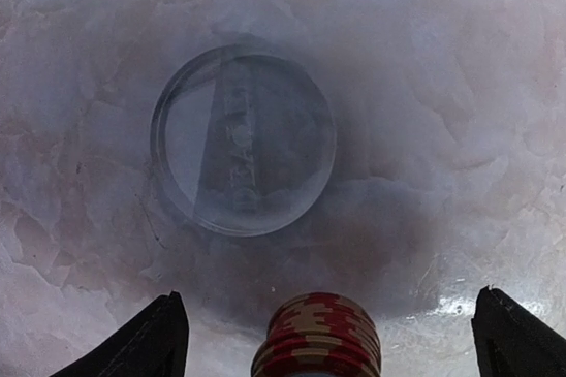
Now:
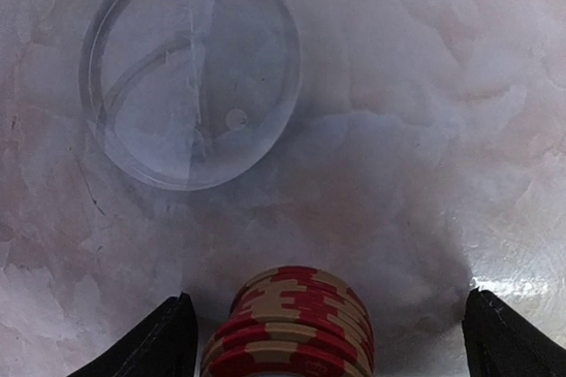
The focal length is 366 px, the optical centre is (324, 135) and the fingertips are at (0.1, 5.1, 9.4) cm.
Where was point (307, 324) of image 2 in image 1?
[334, 336]
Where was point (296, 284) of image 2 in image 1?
[324, 307]
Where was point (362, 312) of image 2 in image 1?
[372, 328]
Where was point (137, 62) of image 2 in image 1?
[200, 131]
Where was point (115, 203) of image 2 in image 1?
[175, 241]
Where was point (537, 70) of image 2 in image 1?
[518, 143]
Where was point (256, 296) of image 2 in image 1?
[294, 316]
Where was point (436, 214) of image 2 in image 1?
[431, 256]
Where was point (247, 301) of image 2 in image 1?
[286, 319]
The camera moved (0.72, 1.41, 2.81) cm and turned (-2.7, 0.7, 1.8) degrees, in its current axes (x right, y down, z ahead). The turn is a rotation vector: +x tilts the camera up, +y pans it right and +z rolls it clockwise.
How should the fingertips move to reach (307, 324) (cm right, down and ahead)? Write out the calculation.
Match in image 1: (334, 336)
Lens distortion: too large to triangulate
Depth by eye ≈ 6.9 cm
Right of the camera ≈ -0.4 cm
Down from the camera ≈ 3.9 cm
From the fingertips = (right, down, depth) − fingertips = (-0.4, 3.9, 6.9) − (0.1, 5.1, 9.4) = (-0.5, -1.2, -2.5) cm
Between the fingers? no
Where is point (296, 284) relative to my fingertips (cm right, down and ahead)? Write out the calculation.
Match in image 1: (324, 307)
Lens distortion: large, but it has little effect on this depth
Corrected for the turn = (324, 307) rotated by (2.7, -0.7, -1.8) degrees = (325, 286)
Parallax in x = 325 − 296 = 29 px
Pixels from centre = 325 − 324 = 1 px
Depth = (focal length × move right − pixels from centre × move ahead) ÷ parallax = (366 × 0.72 − 1 × 2.81) ÷ 29 = (263.52 − 2.81) ÷ 29 = 260.71 ÷ 29 = 9.0 cm
Right of the camera ≈ -0.7 cm
Down from the camera ≈ 3.9 cm
From the fingertips = (right, down, depth) − fingertips = (-0.7, 3.9, 9.0) − (0.1, 5.1, 9.4) = (-0.8, -1.2, -0.4) cm
Between the fingers? maybe
